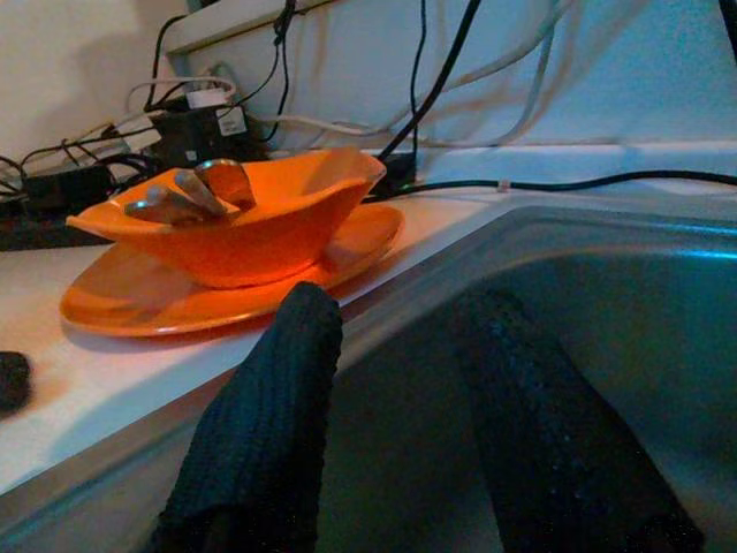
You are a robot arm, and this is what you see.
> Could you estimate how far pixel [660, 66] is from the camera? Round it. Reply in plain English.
Estimated at 13 inches.
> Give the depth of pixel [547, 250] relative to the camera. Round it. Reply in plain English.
Roughly 12 inches.
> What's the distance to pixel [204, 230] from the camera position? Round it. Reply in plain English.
It's 9 inches away.
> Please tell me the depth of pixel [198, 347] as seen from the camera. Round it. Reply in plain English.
Close to 8 inches.
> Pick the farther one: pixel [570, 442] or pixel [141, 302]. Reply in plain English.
Pixel [141, 302] is the farther one.
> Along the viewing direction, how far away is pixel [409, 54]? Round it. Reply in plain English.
Estimated at 17 inches.
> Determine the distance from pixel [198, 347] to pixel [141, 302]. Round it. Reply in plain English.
Just about 3 inches.
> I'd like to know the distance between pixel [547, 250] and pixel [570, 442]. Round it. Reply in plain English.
Close to 10 inches.
